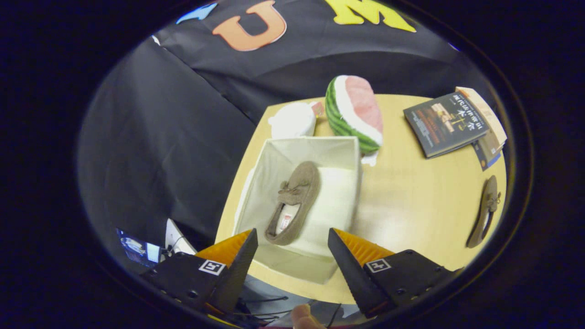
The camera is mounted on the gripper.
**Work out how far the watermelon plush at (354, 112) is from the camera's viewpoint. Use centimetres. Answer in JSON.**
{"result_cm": 29.0}

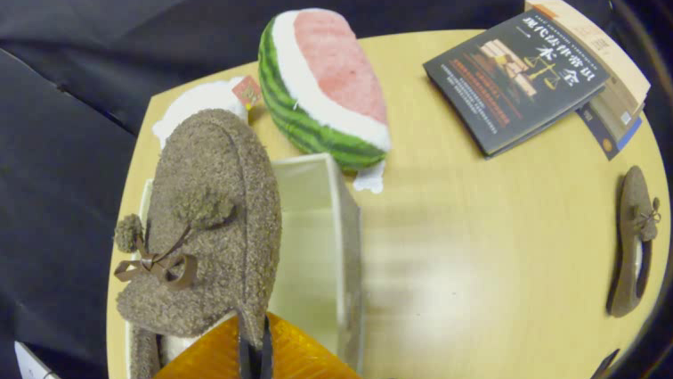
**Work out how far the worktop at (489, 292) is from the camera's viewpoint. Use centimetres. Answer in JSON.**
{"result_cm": 29.2}

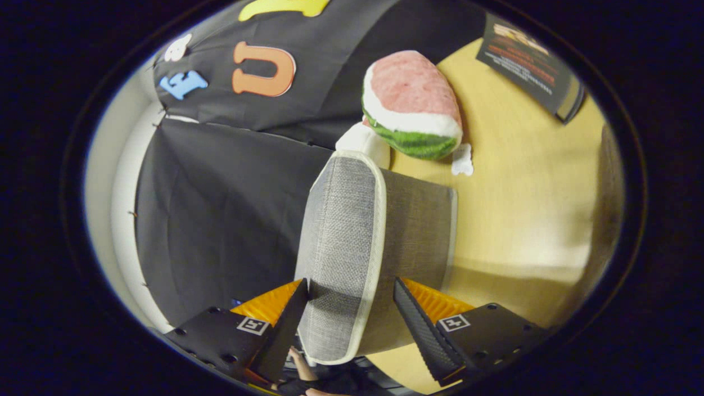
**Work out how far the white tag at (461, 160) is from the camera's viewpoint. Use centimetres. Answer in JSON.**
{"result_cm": 24.2}

